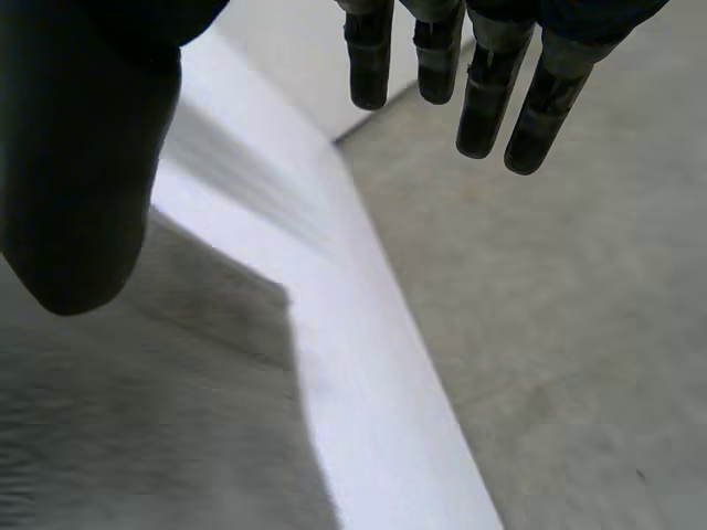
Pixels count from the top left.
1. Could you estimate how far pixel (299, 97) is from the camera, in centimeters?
About 76.9 cm
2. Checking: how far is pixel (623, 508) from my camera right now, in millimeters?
About 474 mm
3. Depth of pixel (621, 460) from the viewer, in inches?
About 19.2 in
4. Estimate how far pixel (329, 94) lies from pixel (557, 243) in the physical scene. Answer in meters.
About 0.465 m
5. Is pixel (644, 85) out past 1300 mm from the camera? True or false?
False
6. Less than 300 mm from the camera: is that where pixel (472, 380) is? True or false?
False
